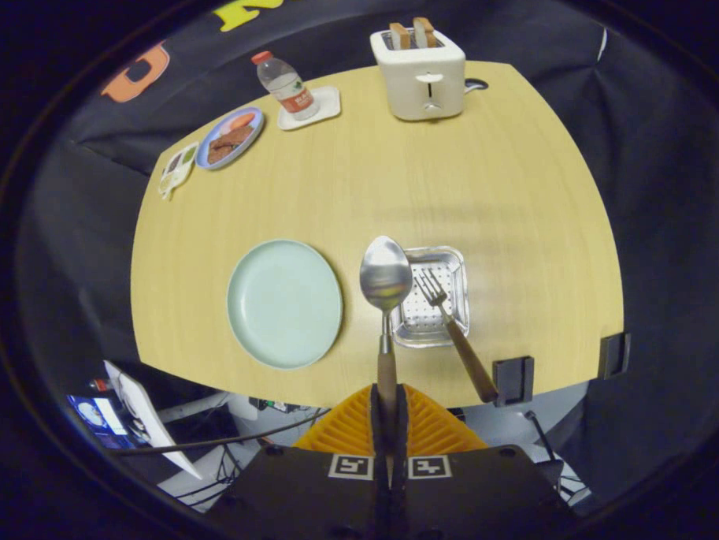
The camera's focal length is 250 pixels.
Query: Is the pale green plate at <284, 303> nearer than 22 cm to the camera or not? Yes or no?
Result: No.
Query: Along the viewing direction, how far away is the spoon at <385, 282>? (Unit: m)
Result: 0.174
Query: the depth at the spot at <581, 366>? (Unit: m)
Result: 0.240
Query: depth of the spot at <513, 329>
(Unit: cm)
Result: 28.3
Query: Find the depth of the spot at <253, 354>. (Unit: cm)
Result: 34.9
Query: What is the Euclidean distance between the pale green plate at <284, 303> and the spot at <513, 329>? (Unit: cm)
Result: 33.0
